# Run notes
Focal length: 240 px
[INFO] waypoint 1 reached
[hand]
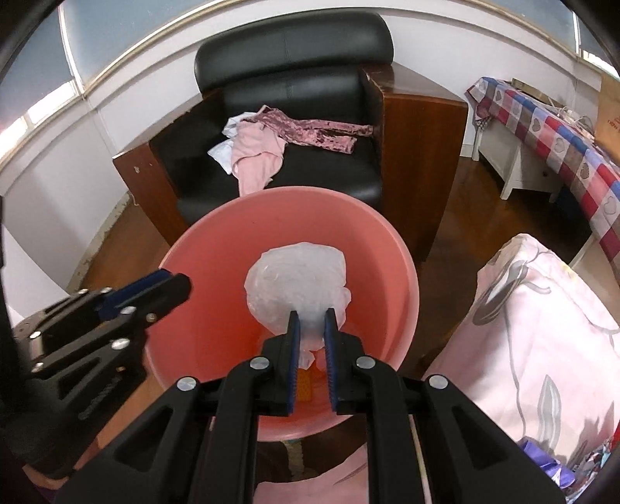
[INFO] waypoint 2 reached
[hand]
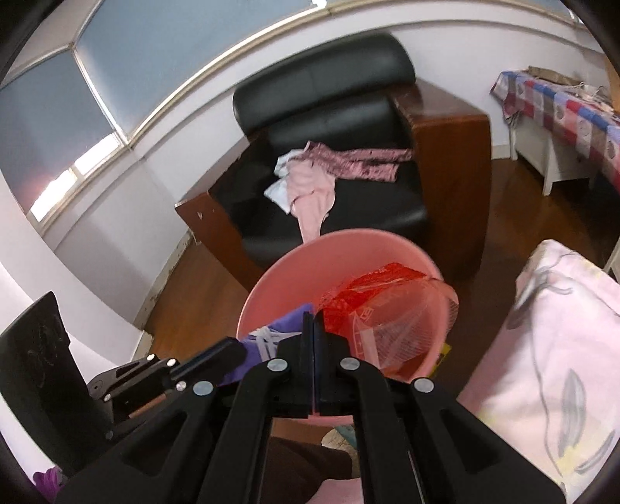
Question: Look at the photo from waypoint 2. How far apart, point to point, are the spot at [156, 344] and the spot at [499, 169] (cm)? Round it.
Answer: Straight line: 218 cm.

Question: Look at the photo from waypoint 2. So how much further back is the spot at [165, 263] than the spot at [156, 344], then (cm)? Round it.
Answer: by 47 cm

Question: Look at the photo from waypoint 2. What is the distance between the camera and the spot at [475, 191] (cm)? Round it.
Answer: Roughly 45 cm.

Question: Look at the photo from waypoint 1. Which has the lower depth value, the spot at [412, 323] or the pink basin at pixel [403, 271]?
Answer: The spot at [412, 323] is nearer.

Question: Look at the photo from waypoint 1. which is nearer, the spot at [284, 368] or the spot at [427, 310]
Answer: The spot at [284, 368] is nearer the lens.

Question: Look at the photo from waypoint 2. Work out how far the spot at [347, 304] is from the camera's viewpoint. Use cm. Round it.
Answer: Maybe 15 cm.

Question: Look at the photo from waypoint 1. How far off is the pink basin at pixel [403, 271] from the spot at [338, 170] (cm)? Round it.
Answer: That's roughly 42 cm.

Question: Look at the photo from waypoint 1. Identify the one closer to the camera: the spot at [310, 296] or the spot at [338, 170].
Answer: The spot at [310, 296], it seems.

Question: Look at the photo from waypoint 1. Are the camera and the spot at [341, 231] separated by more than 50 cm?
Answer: no

